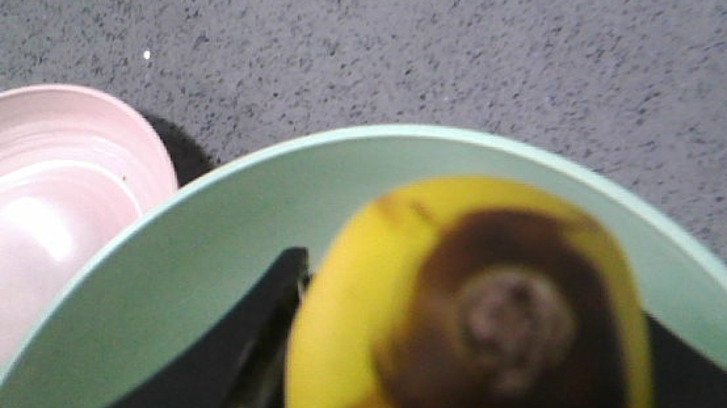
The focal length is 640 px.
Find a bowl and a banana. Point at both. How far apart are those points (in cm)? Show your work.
Bowl: pixel (164, 281), depth ~ 18.7 cm
Banana: pixel (470, 314), depth ~ 6.8 cm
Gap across the image ~ 8.2 cm
Depth gap = 18.7 - 6.8 = 11.9 cm
Straight-line distance = sqrt(gap across the image**2 + depth gap**2) = sqrt(8.2**2 + 11.9**2) = 14.5 cm
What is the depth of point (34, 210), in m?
0.307
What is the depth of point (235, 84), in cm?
32.5
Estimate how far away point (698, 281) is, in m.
0.144
